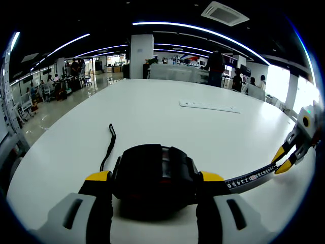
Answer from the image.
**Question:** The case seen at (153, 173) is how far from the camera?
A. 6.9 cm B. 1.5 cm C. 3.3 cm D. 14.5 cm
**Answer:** A

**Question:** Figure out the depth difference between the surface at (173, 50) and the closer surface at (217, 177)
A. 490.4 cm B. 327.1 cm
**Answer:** A

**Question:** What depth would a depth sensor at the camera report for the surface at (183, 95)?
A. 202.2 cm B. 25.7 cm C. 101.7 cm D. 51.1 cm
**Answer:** D

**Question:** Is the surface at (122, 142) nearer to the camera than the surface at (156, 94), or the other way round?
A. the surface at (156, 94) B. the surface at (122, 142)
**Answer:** B

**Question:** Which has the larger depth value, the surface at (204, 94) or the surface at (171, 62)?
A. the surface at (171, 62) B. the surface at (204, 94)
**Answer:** A

